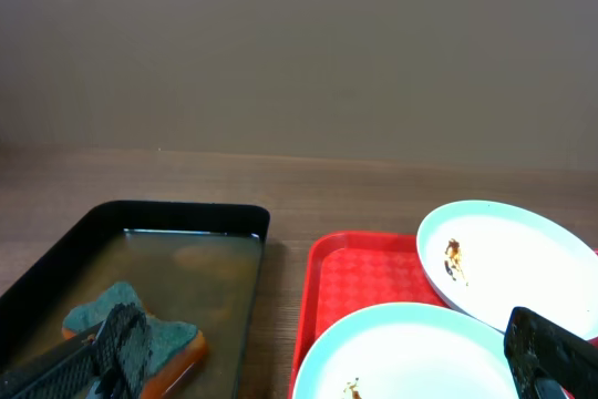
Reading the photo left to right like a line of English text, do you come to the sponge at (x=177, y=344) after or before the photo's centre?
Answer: Before
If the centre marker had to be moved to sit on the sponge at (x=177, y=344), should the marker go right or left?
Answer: Left
